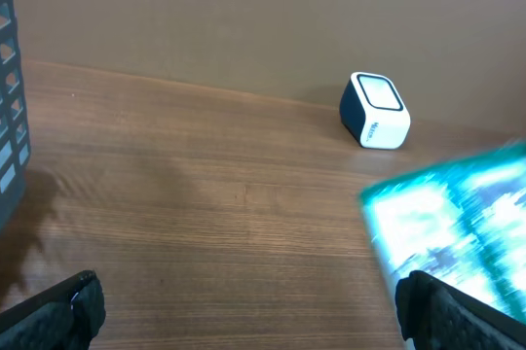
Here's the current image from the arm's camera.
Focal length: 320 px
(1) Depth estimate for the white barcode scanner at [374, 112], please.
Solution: Approximately 50 cm.
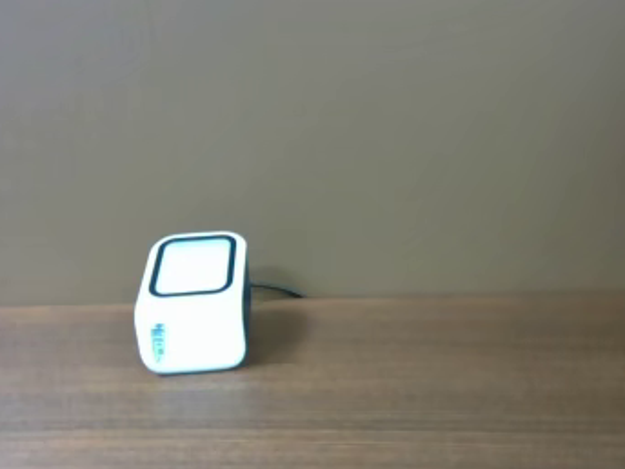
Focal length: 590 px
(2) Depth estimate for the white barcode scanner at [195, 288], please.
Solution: Approximately 51 cm.
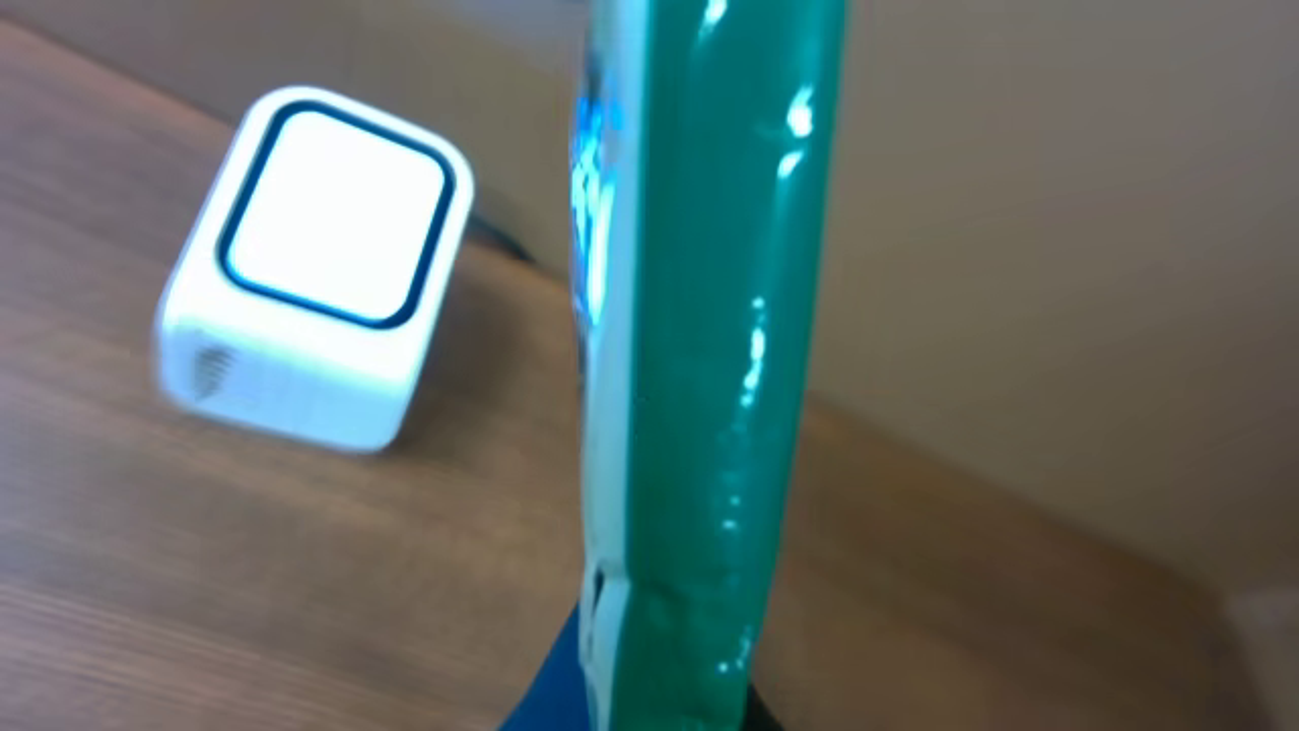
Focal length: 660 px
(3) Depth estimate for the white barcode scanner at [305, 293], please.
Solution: Approximately 25 cm.
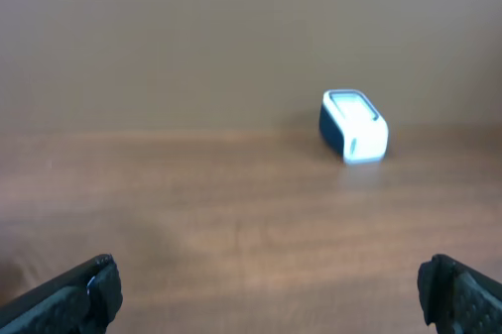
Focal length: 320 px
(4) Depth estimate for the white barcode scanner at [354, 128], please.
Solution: Approximately 53 cm.
